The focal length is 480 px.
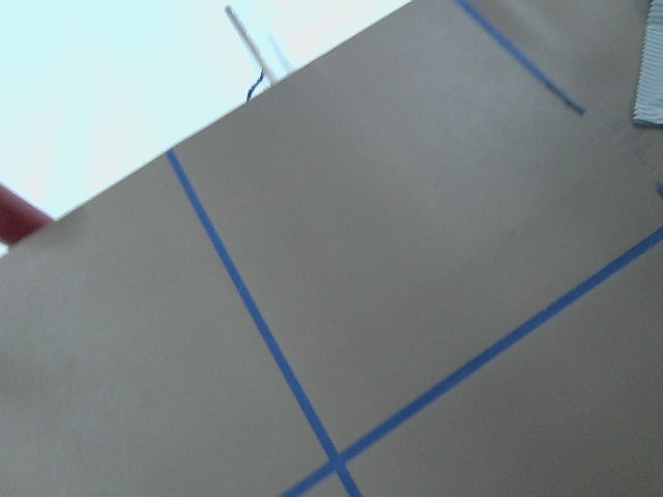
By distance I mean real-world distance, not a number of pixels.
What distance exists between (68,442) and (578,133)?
0.589 m

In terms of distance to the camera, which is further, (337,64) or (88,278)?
(337,64)

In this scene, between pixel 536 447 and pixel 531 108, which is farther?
pixel 531 108

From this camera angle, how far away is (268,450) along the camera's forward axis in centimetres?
42.7

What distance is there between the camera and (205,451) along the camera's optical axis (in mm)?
437

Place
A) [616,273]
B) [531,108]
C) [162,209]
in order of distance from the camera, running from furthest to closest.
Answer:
1. [162,209]
2. [531,108]
3. [616,273]

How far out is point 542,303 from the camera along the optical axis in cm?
43.4

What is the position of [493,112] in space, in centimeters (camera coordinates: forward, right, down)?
(51.7, 17.3, -14.9)

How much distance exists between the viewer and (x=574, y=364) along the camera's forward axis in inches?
16.19

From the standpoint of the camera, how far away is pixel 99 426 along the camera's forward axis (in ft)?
1.518

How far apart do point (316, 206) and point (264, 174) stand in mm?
75

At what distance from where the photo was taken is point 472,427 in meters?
0.406

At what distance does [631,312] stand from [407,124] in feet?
0.933

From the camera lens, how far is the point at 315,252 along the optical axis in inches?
19.39

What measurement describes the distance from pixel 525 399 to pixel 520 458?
1.86 inches

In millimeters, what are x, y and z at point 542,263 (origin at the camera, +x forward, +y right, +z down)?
(447, 195, 11)

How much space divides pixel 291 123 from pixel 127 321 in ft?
0.925

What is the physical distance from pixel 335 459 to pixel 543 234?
28.1cm

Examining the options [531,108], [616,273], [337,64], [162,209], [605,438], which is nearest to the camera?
[605,438]

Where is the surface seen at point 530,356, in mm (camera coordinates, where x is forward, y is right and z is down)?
(420, 173, 92)

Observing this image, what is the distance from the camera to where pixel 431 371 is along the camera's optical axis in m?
0.429

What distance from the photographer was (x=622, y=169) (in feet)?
1.535

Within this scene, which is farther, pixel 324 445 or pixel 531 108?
pixel 531 108
